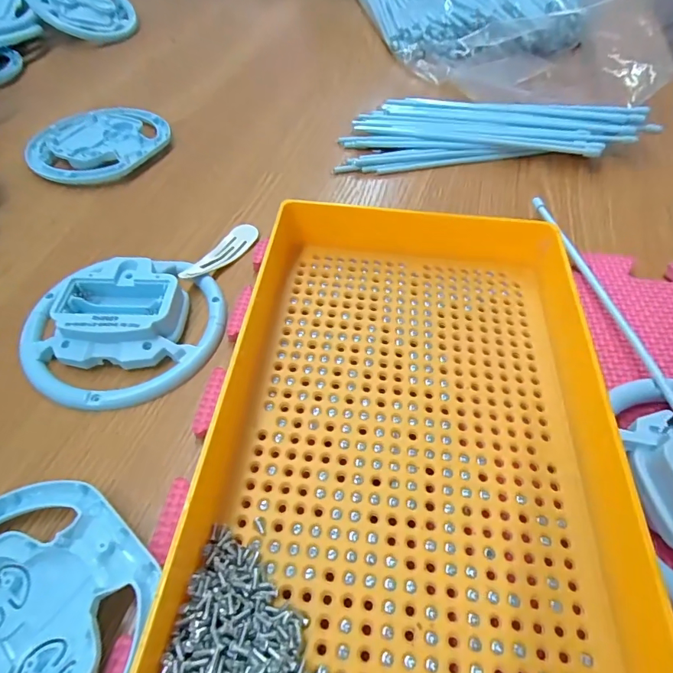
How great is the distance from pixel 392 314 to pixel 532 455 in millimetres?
92

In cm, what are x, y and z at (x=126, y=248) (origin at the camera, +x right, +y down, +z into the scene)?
(-13.4, -5.6, 28.4)

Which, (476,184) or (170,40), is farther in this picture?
(170,40)

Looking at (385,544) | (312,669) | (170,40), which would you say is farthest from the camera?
(170,40)

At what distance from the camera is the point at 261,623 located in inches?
5.55

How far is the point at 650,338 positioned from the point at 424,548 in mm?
174

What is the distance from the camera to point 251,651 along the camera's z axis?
0.14 metres

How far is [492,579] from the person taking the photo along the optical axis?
15.5 centimetres

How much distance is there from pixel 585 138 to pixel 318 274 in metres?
0.26

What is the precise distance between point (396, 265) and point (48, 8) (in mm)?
488

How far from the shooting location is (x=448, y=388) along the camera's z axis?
0.20 meters

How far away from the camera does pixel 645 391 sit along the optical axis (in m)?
0.21

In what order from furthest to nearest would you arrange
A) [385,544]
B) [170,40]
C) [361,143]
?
[170,40], [361,143], [385,544]

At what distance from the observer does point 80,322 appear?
22.1 cm

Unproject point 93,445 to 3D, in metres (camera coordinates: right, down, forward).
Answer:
(-0.111, 0.050, 0.204)

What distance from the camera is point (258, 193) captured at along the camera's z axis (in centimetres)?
32.9

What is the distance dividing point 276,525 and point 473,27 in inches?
20.51

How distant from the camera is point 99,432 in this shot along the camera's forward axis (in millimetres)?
208

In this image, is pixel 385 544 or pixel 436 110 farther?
pixel 436 110

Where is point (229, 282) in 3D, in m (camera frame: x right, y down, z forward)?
(-0.065, -0.033, 0.269)

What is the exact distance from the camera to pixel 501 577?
0.16 m

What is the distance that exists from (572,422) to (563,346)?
4.4 cm

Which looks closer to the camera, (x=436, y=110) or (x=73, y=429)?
(x=73, y=429)
